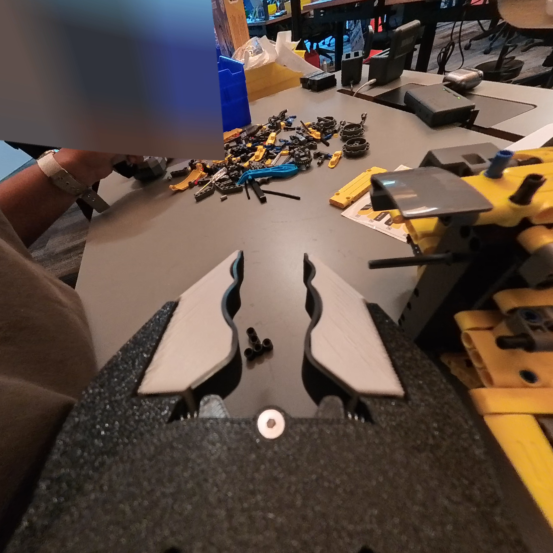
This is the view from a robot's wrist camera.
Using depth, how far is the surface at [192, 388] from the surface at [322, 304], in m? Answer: ~0.055m
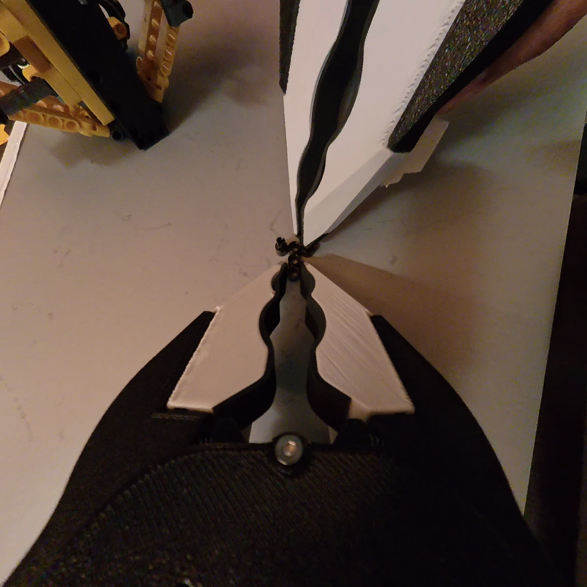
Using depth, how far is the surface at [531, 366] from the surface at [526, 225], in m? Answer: ~0.091m
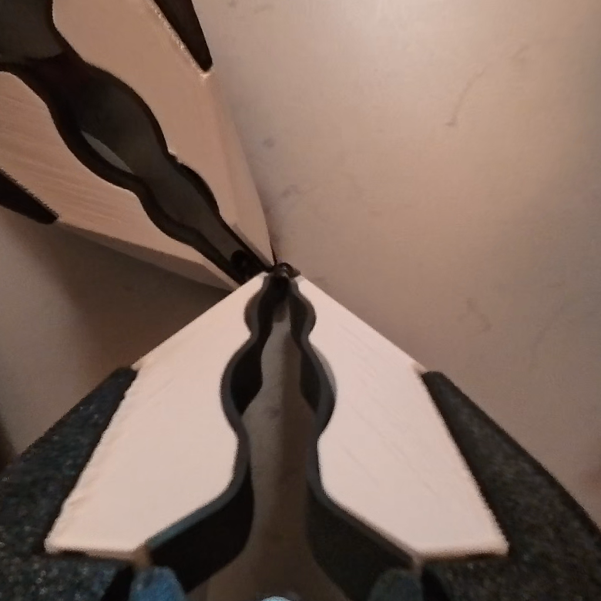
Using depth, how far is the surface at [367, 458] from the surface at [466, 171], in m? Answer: ~0.111m
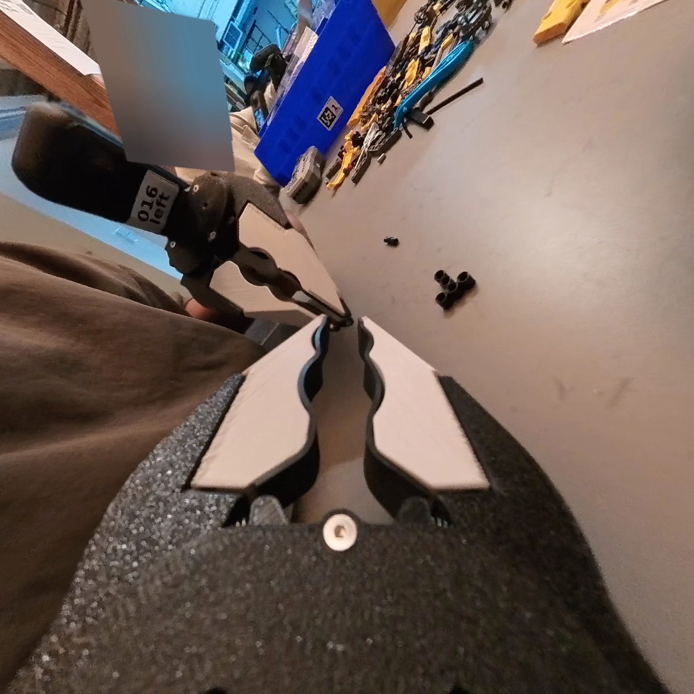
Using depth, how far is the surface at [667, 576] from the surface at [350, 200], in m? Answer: ~0.383m
